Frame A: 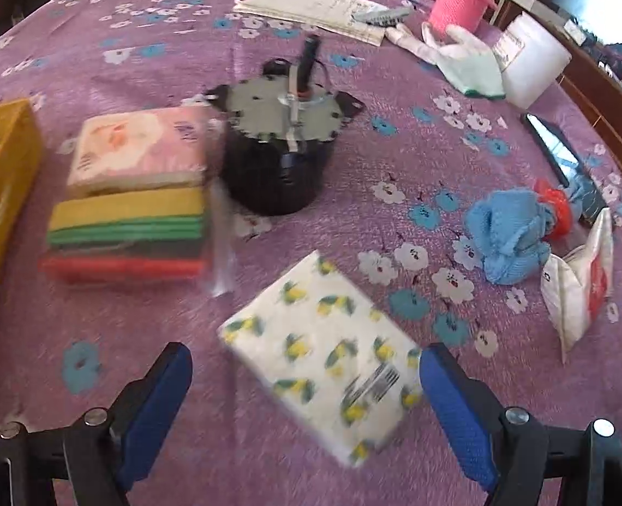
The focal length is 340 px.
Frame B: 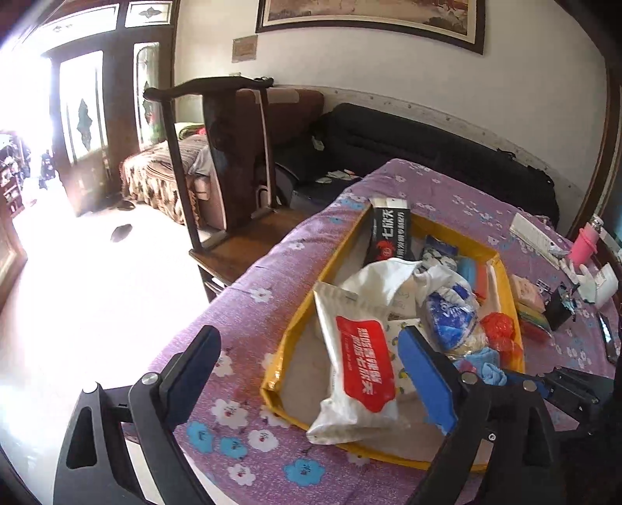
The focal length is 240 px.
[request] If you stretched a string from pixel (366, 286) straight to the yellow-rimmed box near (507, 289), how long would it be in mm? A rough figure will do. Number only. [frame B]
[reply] 214
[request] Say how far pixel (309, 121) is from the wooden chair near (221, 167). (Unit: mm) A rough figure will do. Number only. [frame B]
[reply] 1192
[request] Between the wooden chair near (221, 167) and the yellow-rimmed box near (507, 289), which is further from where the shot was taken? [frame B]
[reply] wooden chair
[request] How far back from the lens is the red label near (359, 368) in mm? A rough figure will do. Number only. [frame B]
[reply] 140
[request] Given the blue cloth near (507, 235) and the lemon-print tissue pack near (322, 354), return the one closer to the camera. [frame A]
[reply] lemon-print tissue pack
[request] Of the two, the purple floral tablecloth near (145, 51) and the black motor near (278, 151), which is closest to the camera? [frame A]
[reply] black motor
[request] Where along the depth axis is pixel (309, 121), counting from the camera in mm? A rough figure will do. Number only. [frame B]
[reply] 1556
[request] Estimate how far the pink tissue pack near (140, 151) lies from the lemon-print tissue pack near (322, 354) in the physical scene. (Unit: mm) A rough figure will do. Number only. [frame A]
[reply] 135
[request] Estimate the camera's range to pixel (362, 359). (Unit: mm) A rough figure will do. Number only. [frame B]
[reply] 149
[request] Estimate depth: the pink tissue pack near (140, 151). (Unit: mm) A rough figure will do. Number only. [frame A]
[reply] 154
